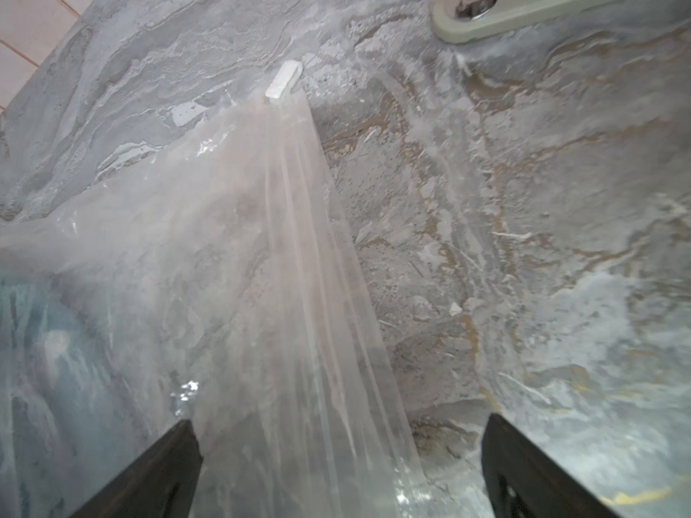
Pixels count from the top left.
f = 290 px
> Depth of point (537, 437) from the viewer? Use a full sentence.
In this image, the depth of point (537, 437) is roughly 0.13 meters.
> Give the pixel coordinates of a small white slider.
(284, 85)
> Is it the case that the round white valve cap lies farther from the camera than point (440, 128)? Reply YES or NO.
I can't spot any round white valve cap.
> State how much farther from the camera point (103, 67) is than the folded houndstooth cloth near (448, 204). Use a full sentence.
I can't answer that: there isn't a folded houndstooth cloth in the photo.
